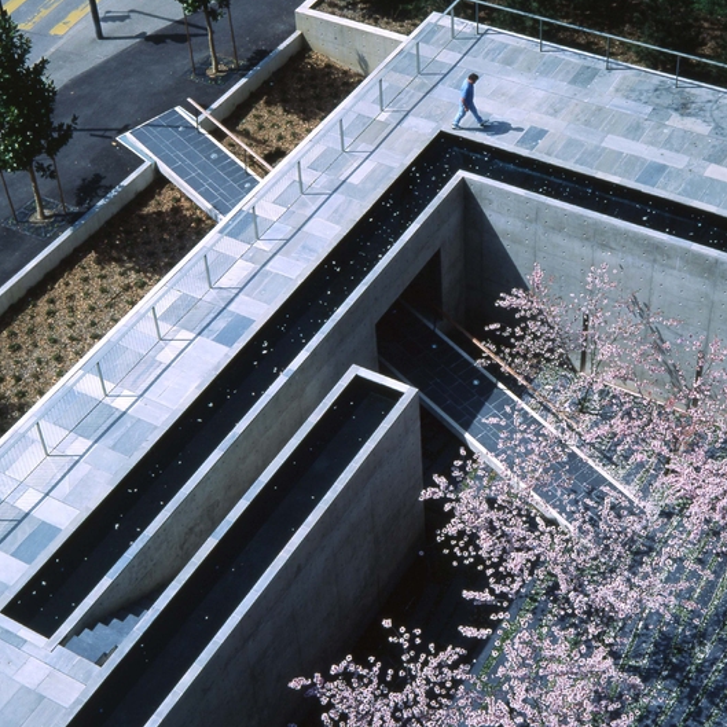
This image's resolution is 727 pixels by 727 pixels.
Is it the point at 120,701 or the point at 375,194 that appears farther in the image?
the point at 375,194

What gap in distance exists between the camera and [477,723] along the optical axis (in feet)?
74.2

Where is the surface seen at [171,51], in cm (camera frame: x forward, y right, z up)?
(3997, -620, 1005)

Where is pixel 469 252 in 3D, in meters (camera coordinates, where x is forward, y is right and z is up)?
(31.09, 2.65, 2.79)

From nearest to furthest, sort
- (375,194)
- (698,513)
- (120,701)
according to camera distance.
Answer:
(120,701) → (698,513) → (375,194)

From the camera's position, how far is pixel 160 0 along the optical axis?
42126 millimetres

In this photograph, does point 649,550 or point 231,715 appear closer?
point 231,715

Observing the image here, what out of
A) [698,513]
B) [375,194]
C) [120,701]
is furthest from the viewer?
[375,194]

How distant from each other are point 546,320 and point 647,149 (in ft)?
15.7

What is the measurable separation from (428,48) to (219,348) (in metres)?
11.7

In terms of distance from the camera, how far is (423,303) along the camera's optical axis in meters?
31.1

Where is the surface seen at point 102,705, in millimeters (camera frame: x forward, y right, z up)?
(20579, -4362, -5717)

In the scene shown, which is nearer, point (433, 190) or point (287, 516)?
point (287, 516)

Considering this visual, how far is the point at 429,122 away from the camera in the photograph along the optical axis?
31.6 meters

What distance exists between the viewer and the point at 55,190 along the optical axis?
35.6 metres

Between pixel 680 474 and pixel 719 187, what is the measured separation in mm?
7049

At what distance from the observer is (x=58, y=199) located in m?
35.4

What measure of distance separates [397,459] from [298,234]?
7.13 m

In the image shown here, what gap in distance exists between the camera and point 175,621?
21.5 metres

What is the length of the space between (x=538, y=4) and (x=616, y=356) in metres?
12.5

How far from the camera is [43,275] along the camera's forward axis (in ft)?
109

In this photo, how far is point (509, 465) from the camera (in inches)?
1094

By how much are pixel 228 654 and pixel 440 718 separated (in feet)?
14.3
